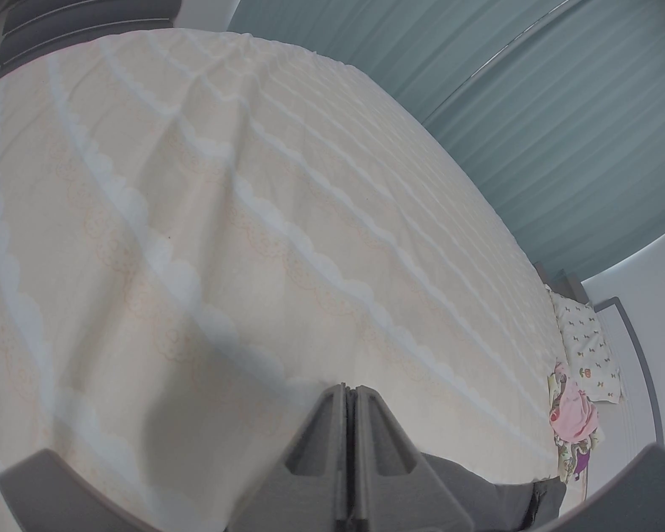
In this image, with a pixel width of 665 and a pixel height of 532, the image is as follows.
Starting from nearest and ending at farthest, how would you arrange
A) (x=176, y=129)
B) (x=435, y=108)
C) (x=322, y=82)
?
(x=176, y=129)
(x=322, y=82)
(x=435, y=108)

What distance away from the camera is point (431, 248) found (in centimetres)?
26.8

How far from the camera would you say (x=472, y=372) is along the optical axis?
0.196 m

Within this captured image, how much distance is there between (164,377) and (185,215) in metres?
0.086

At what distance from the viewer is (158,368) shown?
7.6cm

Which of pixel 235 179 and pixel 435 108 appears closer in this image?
pixel 235 179

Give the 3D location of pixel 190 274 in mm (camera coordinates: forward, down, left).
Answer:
(101, 4, 72)

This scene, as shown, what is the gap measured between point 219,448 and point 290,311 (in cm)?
8.0

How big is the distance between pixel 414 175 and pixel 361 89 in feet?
1.476

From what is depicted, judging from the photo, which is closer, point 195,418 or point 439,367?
point 195,418

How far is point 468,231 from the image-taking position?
1.353 ft

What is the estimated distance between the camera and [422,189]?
0.364 m

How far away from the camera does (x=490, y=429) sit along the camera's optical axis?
17.0 centimetres

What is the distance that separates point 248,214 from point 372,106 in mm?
576

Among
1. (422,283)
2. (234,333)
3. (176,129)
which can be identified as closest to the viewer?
(234,333)

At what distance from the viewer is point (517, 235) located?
1208mm

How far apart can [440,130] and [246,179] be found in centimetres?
139.2

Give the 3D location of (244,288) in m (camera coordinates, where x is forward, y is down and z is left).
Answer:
(0.118, 0.012, 0.049)

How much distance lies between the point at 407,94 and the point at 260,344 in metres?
1.498

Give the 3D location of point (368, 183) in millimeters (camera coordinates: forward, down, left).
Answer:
(257, -100, -43)

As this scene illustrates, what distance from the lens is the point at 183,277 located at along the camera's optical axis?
98mm

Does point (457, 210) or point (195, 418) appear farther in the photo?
point (457, 210)

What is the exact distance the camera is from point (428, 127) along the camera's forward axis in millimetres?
1117
